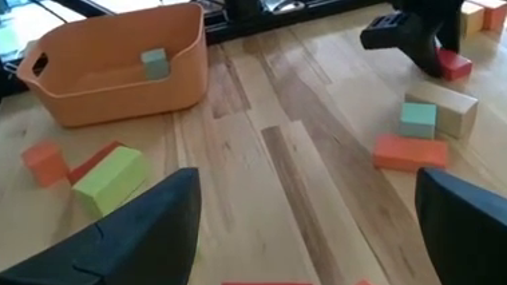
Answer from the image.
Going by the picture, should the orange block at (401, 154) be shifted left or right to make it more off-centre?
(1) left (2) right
(2) right

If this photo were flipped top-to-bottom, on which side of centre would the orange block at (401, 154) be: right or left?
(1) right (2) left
(1) right

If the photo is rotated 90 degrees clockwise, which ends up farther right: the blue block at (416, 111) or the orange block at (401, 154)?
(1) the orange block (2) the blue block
(2) the blue block

